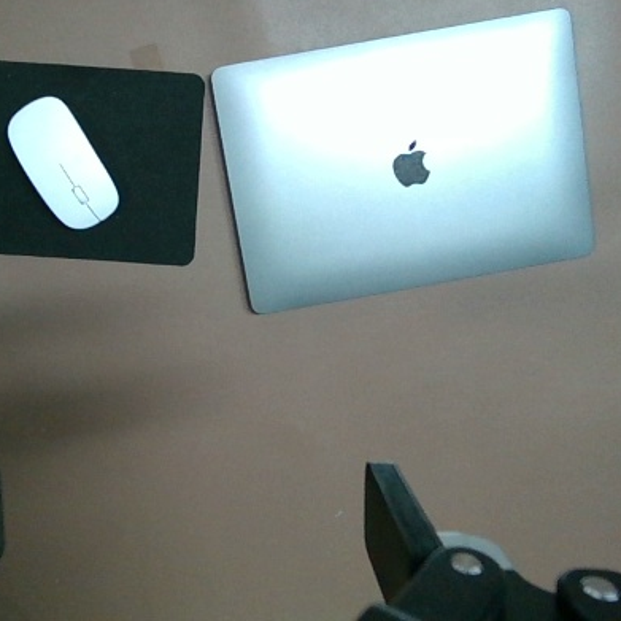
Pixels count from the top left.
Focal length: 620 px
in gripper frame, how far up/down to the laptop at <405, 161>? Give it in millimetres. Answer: Up: 103 millimetres
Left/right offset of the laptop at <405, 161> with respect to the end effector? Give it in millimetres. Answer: Right: 161 millimetres
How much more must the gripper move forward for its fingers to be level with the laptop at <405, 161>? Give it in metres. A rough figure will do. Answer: 0.36 metres
